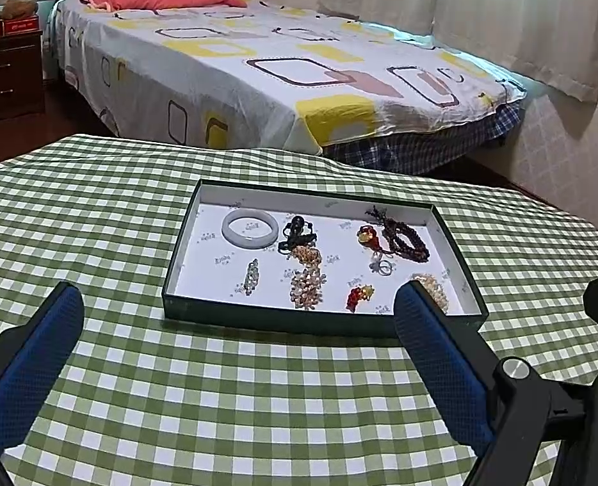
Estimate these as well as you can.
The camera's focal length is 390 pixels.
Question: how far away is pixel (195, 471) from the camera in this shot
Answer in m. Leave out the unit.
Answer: 0.251

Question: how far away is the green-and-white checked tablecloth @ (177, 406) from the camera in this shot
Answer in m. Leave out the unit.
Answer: 0.292

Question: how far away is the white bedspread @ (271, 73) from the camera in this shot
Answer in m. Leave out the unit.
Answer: 0.832

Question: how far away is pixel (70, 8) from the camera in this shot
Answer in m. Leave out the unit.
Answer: 1.518

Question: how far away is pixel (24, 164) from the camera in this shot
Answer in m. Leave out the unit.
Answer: 0.510

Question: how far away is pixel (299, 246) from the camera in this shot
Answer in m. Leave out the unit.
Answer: 0.474

